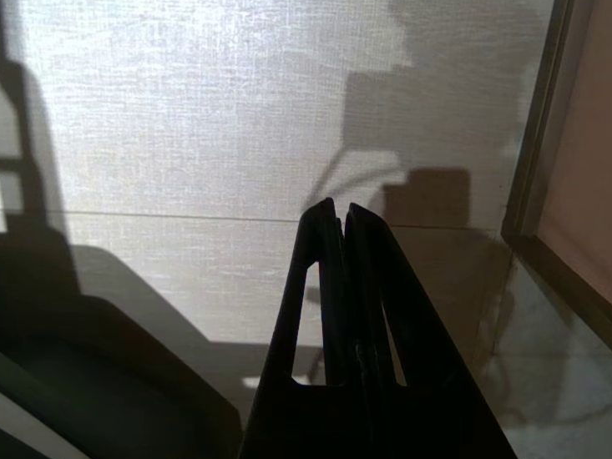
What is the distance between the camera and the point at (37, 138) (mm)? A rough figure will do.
456 millimetres
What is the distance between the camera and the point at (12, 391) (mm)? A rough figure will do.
322 millimetres
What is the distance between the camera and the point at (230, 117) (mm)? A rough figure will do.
449 millimetres
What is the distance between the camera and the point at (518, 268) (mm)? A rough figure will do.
498 millimetres
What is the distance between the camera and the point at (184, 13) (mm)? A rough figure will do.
421 millimetres
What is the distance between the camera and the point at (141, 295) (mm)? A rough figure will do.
510 millimetres
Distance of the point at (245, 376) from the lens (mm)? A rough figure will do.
544 millimetres
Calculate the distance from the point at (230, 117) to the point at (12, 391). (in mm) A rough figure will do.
257 millimetres
